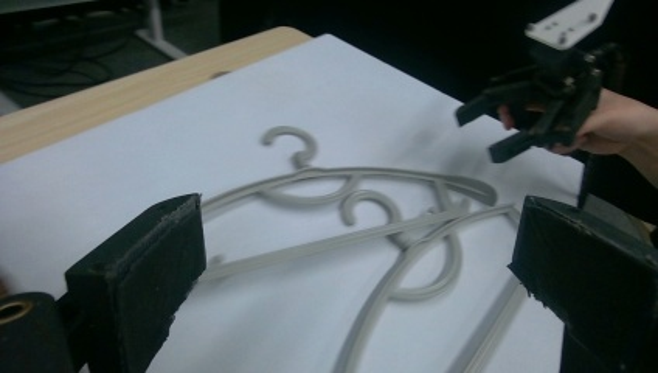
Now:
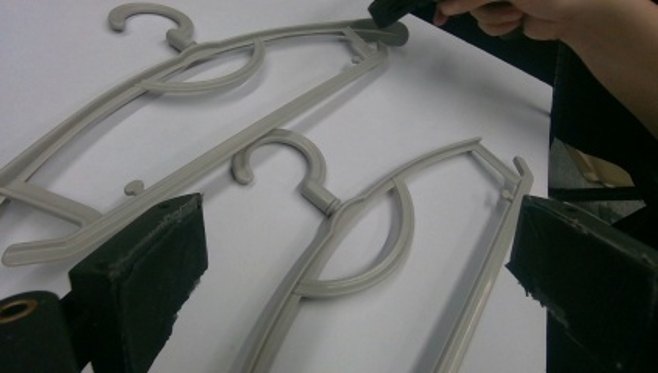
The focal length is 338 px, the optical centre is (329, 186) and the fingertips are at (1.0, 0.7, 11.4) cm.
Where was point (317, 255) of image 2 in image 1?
[398, 272]
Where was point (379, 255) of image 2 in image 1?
[438, 278]
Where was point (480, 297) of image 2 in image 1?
[508, 312]
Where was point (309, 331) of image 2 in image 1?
[390, 323]
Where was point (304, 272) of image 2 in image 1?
[391, 282]
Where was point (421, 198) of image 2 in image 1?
[468, 244]
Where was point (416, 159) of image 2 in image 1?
[465, 215]
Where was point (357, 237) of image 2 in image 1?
[423, 265]
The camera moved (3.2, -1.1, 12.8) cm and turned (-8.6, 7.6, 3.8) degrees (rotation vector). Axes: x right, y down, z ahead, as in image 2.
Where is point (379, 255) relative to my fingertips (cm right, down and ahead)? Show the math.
Same point in image 1: (438, 278)
Lens distortion: small
Without the rotation = (438, 278) rotated by (8.6, -7.6, -3.8) degrees = (392, 218)
Parallax in y = 218 − 255 = -37 px
Pixels from centre = 218 − 186 = 32 px
Depth = (focal length × move down − pixels from centre × move ahead) ÷ parallax = (338 × (-1.1) − 32 × 12.8) ÷ (-37) = (-371.8 − 409.6) ÷ (-37) = -781.4 ÷ (-37) = 21.1 cm
Right of the camera = (x − centre x) × depth ÷ focal length = (379 − 329) × 21.1 ÷ 338 = 3.1 cm
Down from the camera = (y − centre y) × depth ÷ focal length = (255 − 186) × 21.1 ÷ 338 = 4.3 cm
From the fingertips = (right, down, depth) − fingertips = (3.1, 4.3, 21.1) − (1.0, 0.7, 11.4) = (2.1, 3.6, 9.7) cm
Between the fingers? no
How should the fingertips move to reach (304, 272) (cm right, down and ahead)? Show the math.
Same point in image 1: (391, 282)
Lens distortion: small
Without the rotation = (391, 282) rotated by (8.6, -7.6, -3.8) degrees = (349, 225)
Parallax in y = 225 − 272 = -47 px
Pixels from centre = 225 − 186 = 39 px
Depth = (focal length × move down − pixels from centre × move ahead) ÷ parallax = (338 × (-1.1) − 39 × 12.8) ÷ (-47) = (-371.8 − 499.2) ÷ (-47) = -871 ÷ (-47) = 18.5 cm
Right of the camera = (x − centre x) × depth ÷ focal length = (304 − 329) × 18.5 ÷ 338 = -1.4 cm
Down from the camera = (y − centre y) × depth ÷ focal length = (272 − 186) × 18.5 ÷ 338 = 4.7 cm
From the fingertips = (right, down, depth) − fingertips = (-1.4, 4.7, 18.5) − (1.0, 0.7, 11.4) = (-2.4, 4.0, 7.1) cm
Between the fingers? no
